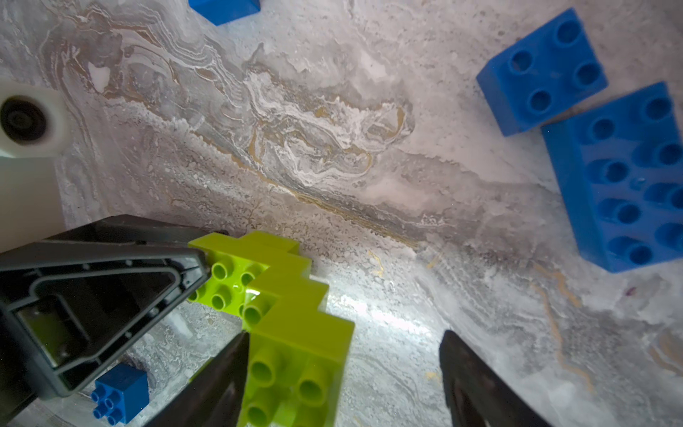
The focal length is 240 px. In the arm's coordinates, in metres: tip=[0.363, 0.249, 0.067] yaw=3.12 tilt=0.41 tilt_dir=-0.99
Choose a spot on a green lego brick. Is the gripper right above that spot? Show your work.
Green lego brick: pixel (300, 341)
Where the gripper would land: (343, 345)
Gap right in the picture ≈ -0.009 m
Gap up in the picture ≈ 0.013 m
Picture right, in the arm's axes = (cos(yaw), sin(yaw)) = (cos(3.12), sin(3.12)) = (-1.000, 0.022)
Picture up, in the arm's axes = (-sin(yaw), cos(yaw)) = (-0.022, -1.000)
Move = gap right × picture right + gap up × picture up = -0.009 × (-1.000, 0.022) + 0.013 × (-0.022, -1.000) = (0.009, -0.013) m
New position = tip + move = (0.363, 0.249) + (0.009, -0.013) = (0.372, 0.236) m
Length of the move = √(0.009² + (-0.013)²) = 0.016 m
Lined up (within 0.02 m)? 0.016 < 0.02, so yes
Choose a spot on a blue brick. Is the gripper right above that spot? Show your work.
Blue brick: pixel (546, 73)
Where the gripper would land: (343, 345)
Gap right in the picture ≈ 0.074 m
Gap up in the picture ≈ 0.100 m
Picture right, in the arm's axes = (cos(yaw), sin(yaw)) = (cos(3.12), sin(3.12)) = (-1.000, 0.022)
Picture up, in the arm's axes = (-sin(yaw), cos(yaw)) = (-0.022, -1.000)
Move = gap right × picture right + gap up × picture up = 0.074 × (-1.000, 0.022) + 0.100 × (-0.022, -1.000) = (-0.076, -0.098) m
New position = tip + move = (0.363, 0.249) + (-0.076, -0.098) = (0.287, 0.151) m
Length of the move = √((-0.076)² + (-0.098)²) = 0.124 m
Lined up (within 0.02 m)? 0.124 ≥ 0.02, so no
